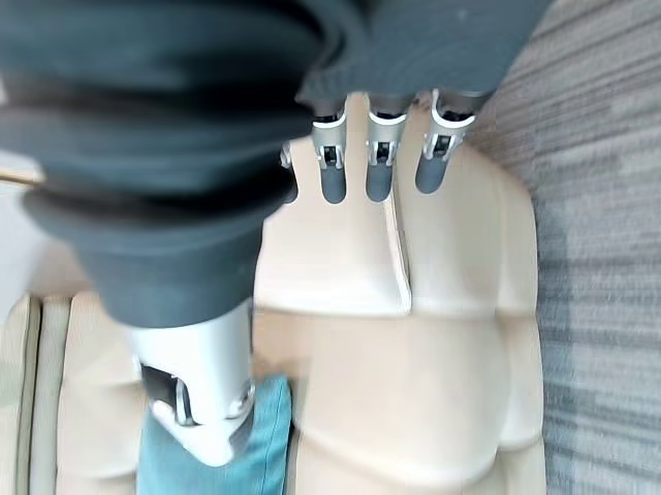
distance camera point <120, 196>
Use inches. Roughly 1.9 inches.
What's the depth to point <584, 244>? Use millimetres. Its depth is about 557 millimetres.
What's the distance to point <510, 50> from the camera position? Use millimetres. I'd estimate 65 millimetres.
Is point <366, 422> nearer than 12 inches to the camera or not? no
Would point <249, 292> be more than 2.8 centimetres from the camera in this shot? yes
